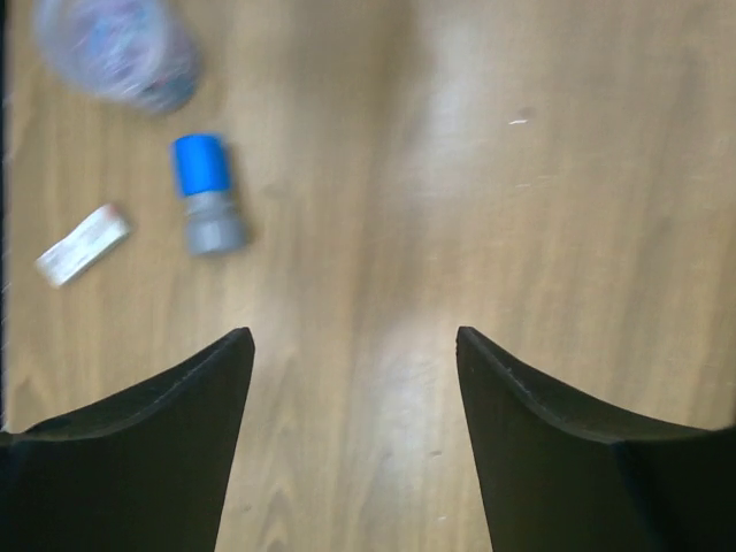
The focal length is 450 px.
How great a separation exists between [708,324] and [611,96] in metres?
0.150

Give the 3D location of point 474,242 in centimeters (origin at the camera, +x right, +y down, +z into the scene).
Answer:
(6.2, -2.2, 26.9)

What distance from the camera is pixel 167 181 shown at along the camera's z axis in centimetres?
27.0

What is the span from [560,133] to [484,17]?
0.257ft

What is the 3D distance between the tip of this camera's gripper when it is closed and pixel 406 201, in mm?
137

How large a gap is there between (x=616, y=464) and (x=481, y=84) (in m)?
0.247

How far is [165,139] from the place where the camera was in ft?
0.875

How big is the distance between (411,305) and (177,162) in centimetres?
15.5

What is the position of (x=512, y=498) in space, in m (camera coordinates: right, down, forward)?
(0.029, 0.045, 0.091)

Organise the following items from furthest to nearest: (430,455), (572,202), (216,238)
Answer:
(430,455) → (572,202) → (216,238)

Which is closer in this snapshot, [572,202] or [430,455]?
[572,202]

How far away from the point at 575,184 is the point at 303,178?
0.160 metres

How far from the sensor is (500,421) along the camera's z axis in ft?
0.321

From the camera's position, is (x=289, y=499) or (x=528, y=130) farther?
(x=289, y=499)

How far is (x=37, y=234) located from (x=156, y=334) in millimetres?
96

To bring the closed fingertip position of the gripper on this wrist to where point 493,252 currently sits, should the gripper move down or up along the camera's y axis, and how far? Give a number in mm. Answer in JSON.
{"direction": "up", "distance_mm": 35}

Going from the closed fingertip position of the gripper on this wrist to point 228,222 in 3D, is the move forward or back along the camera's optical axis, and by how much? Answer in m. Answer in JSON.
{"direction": "forward", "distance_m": 0.098}

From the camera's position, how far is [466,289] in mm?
273

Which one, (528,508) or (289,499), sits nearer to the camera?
(528,508)

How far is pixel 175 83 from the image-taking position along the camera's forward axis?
0.245 meters

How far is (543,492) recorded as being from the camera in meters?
0.074

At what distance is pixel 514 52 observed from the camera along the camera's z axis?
0.834 feet

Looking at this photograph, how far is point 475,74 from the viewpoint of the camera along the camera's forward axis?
257 millimetres

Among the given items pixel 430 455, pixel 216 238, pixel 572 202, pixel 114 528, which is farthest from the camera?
pixel 430 455

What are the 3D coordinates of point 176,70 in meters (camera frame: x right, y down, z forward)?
(-0.104, -0.111, 0.239)

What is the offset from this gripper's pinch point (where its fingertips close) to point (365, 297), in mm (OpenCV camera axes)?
(2, -8, 126)

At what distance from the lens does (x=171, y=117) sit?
10.44 inches
